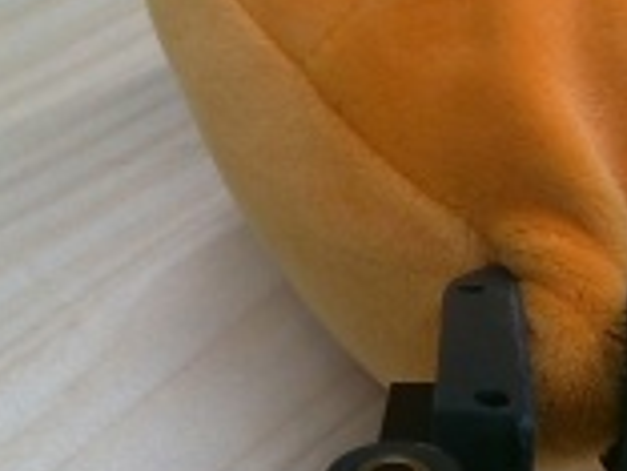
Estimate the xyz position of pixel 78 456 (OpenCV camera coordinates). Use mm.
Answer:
(-38, 37, 152)

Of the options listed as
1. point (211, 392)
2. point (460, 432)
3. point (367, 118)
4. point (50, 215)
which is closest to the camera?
point (460, 432)

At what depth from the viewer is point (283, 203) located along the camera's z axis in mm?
102

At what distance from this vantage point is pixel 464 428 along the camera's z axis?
71 mm

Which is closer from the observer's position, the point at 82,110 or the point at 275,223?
the point at 275,223

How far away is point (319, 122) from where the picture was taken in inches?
3.81

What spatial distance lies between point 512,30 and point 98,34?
15.1 cm

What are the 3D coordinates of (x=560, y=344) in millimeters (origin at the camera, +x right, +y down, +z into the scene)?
(25, 11, 87)

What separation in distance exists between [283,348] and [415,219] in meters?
0.077

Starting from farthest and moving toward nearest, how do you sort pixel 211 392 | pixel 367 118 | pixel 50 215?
pixel 50 215
pixel 211 392
pixel 367 118

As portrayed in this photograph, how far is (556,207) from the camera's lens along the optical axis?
3.45 inches

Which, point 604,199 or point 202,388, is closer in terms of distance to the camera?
point 604,199

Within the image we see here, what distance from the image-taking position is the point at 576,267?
0.087 meters

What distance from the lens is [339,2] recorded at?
94 mm

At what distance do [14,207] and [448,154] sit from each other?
0.118 meters

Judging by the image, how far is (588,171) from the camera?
86mm

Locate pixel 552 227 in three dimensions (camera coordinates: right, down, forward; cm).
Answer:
(2.5, -0.1, 8.8)

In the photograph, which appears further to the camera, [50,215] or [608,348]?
[50,215]

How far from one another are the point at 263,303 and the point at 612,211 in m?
0.095

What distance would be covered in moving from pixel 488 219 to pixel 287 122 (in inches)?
0.97

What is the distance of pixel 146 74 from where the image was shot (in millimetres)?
211

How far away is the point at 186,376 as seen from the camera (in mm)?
162

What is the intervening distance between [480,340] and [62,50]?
6.32 inches
